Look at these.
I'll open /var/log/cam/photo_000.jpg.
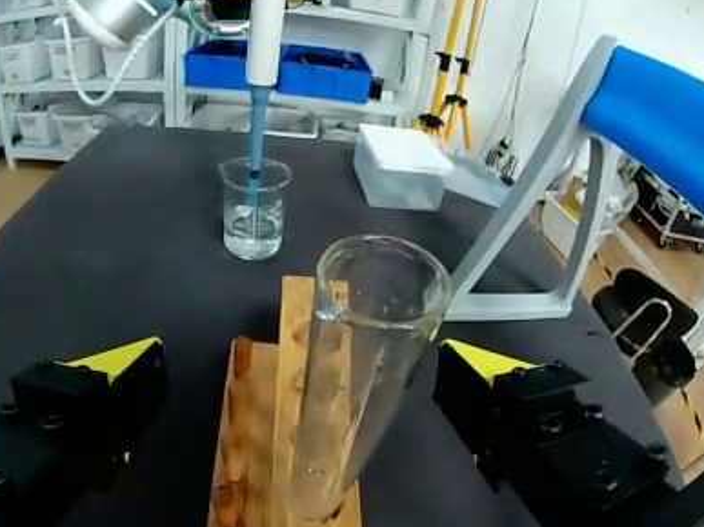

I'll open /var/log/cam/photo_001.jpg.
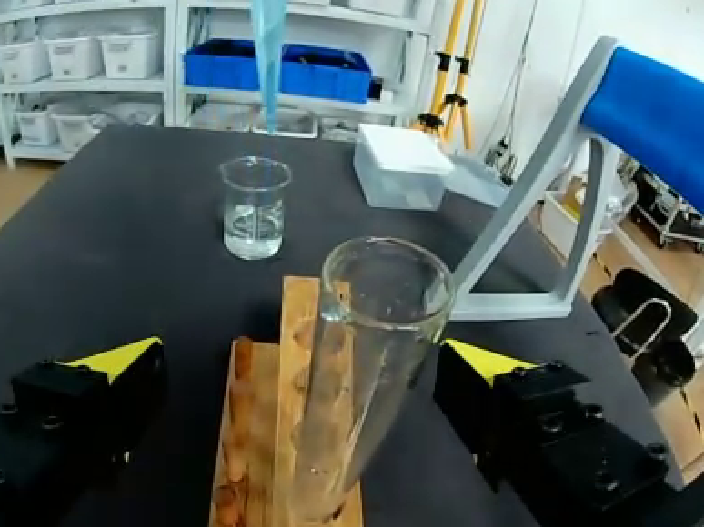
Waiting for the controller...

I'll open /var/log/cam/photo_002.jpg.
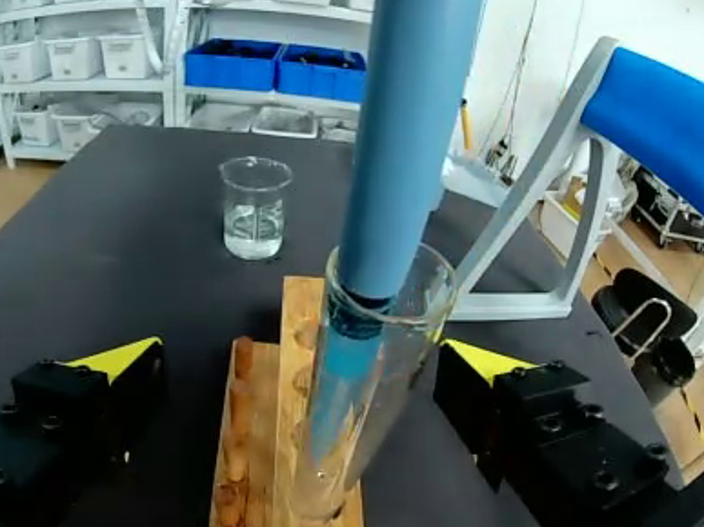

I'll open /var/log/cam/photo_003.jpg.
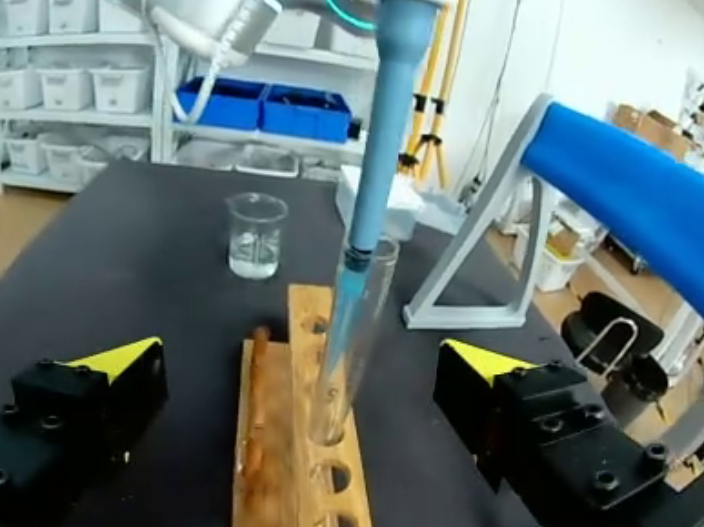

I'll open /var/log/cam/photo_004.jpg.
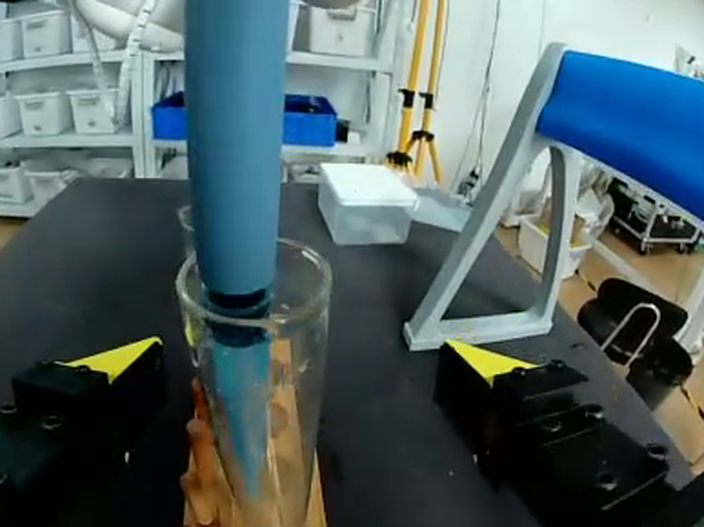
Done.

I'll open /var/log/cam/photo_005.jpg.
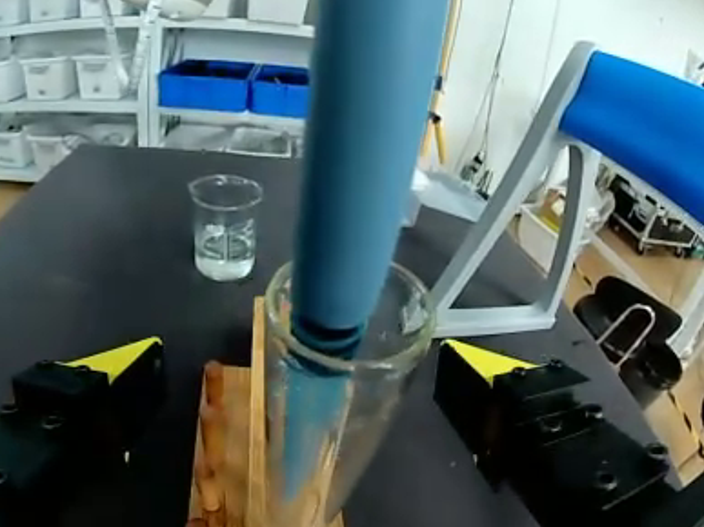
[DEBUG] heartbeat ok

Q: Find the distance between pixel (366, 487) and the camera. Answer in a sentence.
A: In camera coordinates, pixel (366, 487) has a depth of 21.5 centimetres.
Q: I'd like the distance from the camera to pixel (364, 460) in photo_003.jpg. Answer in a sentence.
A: The distance from the camera to pixel (364, 460) in photo_003.jpg is 27.5 centimetres.
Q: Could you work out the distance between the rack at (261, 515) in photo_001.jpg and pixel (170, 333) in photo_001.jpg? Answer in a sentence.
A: A straight line from the rack at (261, 515) in photo_001.jpg to pixel (170, 333) in photo_001.jpg would be 16.3 centimetres long.
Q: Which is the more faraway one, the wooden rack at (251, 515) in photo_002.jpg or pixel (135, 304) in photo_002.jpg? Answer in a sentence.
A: Between the wooden rack at (251, 515) in photo_002.jpg and pixel (135, 304) in photo_002.jpg, the more distant from the lens is pixel (135, 304) in photo_002.jpg.
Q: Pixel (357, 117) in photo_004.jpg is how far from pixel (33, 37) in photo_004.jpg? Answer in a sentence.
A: The Euclidean distance from pixel (33, 37) in photo_004.jpg to pixel (357, 117) in photo_004.jpg measures 192.5 centimetres.
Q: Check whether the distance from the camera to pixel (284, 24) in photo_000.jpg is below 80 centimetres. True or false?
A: false
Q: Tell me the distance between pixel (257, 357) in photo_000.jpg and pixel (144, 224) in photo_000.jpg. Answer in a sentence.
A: As the crow flies, pixel (257, 357) in photo_000.jpg to pixel (144, 224) in photo_000.jpg is 21.9 centimetres.
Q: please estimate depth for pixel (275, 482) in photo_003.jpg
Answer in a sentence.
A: Along the camera's viewing axis, pixel (275, 482) in photo_003.jpg is 22.9 centimetres out.
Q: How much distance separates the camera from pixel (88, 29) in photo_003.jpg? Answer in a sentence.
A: Pixel (88, 29) in photo_003.jpg appears at a camera distance of 131.9 centimetres.
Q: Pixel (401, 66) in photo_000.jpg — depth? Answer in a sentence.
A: Pixel (401, 66) in photo_000.jpg sits 204.2 centimetres from the camera.
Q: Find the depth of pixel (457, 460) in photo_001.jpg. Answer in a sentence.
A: Pixel (457, 460) in photo_001.jpg sits 24.0 centimetres from the camera.
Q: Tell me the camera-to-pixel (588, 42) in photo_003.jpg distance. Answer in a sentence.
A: The distance between the lens and pixel (588, 42) in photo_003.jpg is 219.6 centimetres.
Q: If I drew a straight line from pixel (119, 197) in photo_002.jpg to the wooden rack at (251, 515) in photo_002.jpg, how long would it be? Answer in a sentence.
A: The wooden rack at (251, 515) in photo_002.jpg lies at a distance from pixel (119, 197) in photo_002.jpg of about 38.7 centimetres.
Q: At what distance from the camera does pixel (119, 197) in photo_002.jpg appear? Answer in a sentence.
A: Along the camera's viewing axis, pixel (119, 197) in photo_002.jpg is 39.7 centimetres out.
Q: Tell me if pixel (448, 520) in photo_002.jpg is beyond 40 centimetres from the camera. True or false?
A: false
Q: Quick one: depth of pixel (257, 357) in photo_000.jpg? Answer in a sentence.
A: The distance from the camera to pixel (257, 357) in photo_000.jpg is 26.0 centimetres.
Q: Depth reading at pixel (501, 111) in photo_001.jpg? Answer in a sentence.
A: The depth of pixel (501, 111) in photo_001.jpg is 229.8 centimetres.
